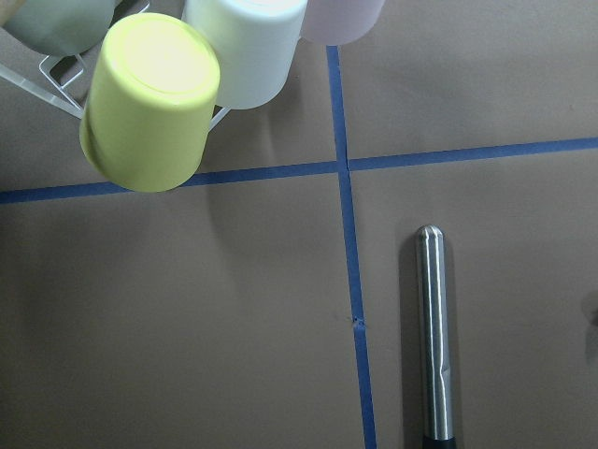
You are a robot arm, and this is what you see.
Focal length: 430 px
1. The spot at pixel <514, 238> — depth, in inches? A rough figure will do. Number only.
15
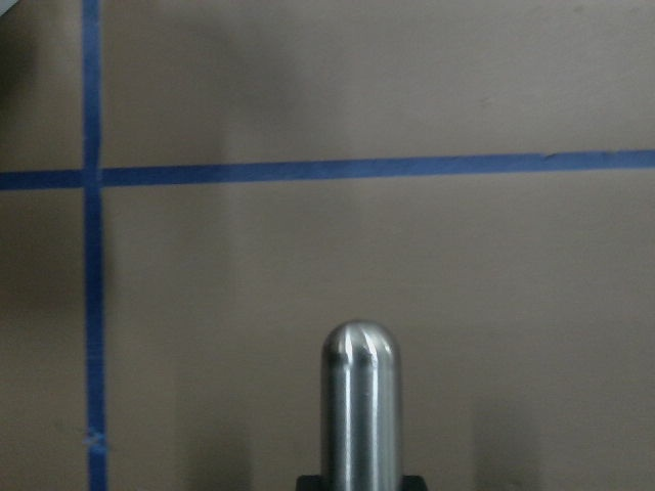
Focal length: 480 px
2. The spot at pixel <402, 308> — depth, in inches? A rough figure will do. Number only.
9
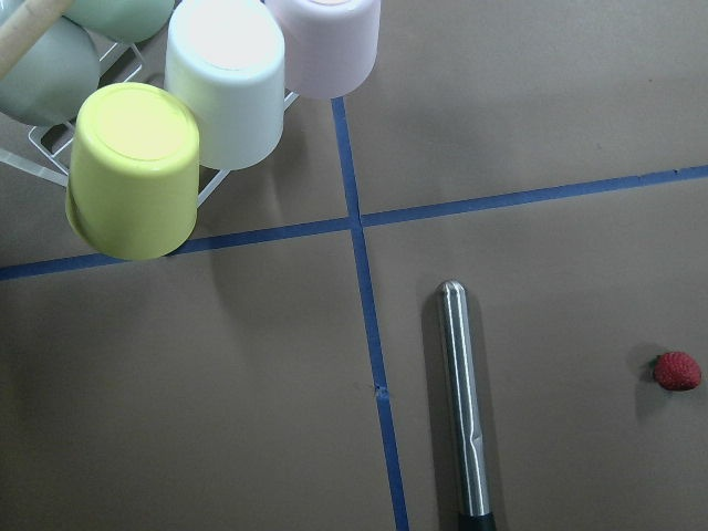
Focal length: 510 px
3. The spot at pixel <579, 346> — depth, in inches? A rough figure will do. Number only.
16
